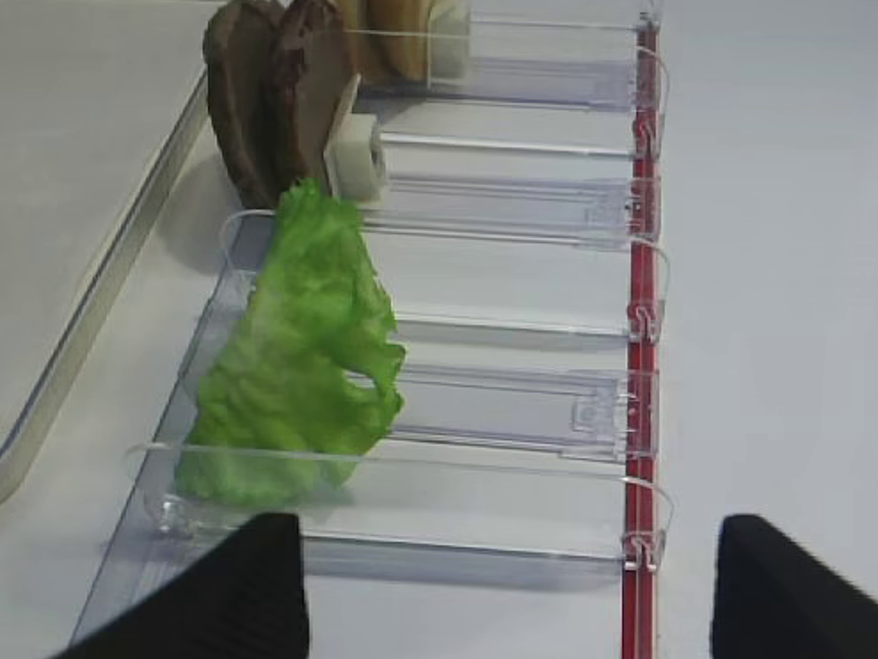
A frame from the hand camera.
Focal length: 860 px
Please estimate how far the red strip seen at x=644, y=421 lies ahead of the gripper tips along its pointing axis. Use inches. 8.0in
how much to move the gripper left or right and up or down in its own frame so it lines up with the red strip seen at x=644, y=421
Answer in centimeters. Right: 5.1cm, then down: 7.2cm
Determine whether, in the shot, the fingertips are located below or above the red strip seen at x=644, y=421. Below
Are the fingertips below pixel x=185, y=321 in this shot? Yes
